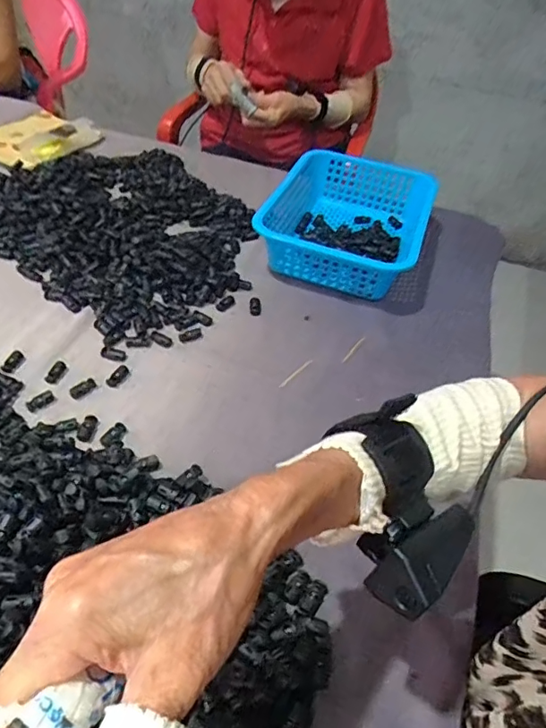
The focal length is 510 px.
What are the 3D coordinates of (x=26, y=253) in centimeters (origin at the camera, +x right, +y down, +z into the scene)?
(-33.9, -15.2, 70.8)

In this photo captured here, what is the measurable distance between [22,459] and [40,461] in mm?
17

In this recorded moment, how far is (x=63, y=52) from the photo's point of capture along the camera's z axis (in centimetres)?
137.3

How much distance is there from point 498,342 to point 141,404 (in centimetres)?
149.0

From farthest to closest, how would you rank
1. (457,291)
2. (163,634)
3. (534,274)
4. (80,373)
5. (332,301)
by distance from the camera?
1. (534,274)
2. (457,291)
3. (332,301)
4. (80,373)
5. (163,634)

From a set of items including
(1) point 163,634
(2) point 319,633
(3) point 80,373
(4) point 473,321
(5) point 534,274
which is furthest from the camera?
(5) point 534,274

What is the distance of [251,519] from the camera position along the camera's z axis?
0.21 metres

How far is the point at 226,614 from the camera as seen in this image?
0.594 ft

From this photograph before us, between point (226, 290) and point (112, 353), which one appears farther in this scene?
point (226, 290)

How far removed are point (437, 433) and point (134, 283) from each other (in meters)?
0.49

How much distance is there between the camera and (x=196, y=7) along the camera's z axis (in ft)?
3.75

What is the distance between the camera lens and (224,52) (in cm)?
110.9

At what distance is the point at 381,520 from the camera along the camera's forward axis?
0.25 metres

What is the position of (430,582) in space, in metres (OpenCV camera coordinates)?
(0.076, 0.105, 0.247)

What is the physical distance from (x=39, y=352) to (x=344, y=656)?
0.44 metres

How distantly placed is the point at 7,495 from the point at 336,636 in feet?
0.95

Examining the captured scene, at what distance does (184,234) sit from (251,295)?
0.17m

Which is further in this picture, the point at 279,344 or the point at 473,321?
the point at 473,321

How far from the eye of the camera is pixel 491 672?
1.202 feet

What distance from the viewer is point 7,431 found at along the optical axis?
0.50m

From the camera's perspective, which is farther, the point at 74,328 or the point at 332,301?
the point at 332,301

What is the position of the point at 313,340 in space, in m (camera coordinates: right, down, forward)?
(0.051, -0.030, 0.644)

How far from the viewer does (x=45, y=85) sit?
50.27 inches
